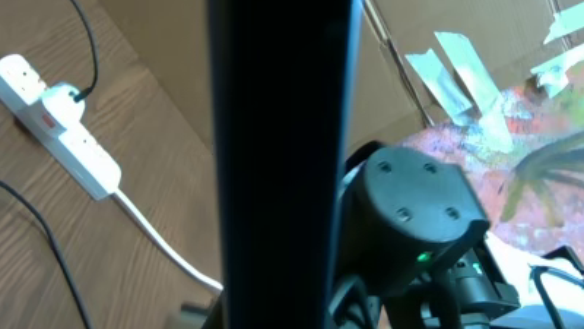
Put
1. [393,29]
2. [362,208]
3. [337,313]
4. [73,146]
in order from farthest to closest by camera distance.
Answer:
[393,29] → [73,146] → [337,313] → [362,208]

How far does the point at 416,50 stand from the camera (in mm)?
934

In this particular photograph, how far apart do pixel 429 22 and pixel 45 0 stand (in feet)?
2.217

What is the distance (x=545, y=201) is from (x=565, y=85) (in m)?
0.295

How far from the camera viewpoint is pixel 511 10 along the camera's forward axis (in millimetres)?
903

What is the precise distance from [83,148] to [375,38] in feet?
1.909

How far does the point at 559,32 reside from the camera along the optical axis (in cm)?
93.0

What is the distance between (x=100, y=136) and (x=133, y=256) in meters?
0.183

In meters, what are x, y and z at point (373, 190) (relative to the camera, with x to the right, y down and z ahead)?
(0.037, 0.012, 0.219)

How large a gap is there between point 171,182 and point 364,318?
24.29 inches

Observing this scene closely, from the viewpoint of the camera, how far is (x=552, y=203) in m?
1.150

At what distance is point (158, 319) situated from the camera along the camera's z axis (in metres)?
0.622

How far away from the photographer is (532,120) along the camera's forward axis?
103.1 centimetres

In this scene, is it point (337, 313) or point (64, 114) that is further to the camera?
point (64, 114)

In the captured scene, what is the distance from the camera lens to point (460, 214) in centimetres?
23.1

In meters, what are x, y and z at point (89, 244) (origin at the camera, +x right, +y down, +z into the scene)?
(-0.242, 0.096, 0.564)

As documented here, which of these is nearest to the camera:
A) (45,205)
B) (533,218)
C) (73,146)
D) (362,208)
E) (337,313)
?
(362,208)

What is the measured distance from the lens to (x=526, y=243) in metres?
1.211

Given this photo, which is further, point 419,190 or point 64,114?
point 64,114

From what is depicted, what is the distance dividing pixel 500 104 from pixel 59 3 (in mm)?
868

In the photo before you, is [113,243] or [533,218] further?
[533,218]

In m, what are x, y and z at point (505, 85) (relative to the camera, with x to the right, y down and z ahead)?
(0.439, -0.163, 0.980)

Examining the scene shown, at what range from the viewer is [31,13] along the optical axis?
2.141 feet
